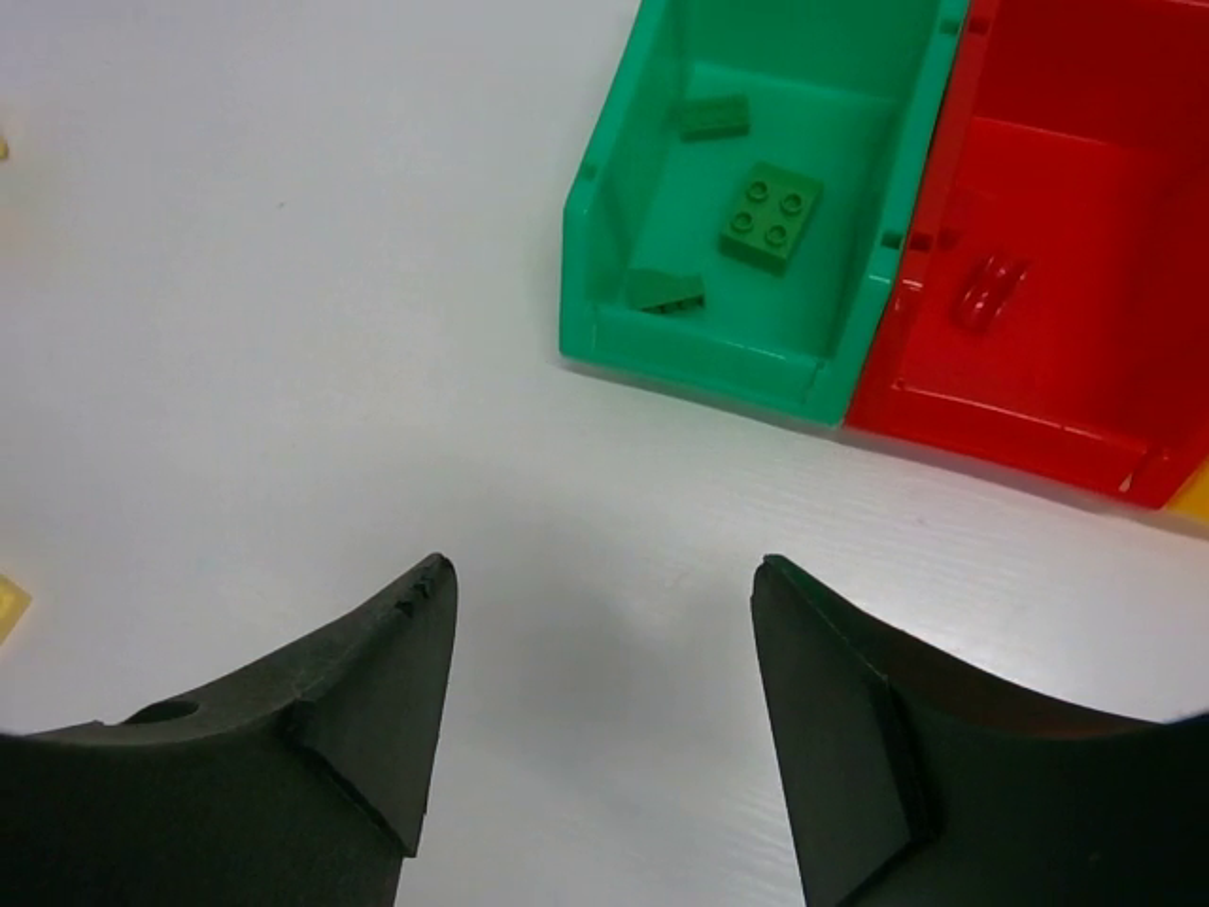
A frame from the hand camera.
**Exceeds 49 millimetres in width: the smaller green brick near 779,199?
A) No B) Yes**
A)

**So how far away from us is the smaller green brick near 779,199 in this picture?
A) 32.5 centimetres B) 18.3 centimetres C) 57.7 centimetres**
A)

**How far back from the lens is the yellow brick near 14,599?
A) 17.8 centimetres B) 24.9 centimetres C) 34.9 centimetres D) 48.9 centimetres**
C)

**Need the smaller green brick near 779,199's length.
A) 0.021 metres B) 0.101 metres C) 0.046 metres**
C)

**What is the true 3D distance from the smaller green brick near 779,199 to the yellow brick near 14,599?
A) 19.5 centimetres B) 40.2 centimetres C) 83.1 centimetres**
B)

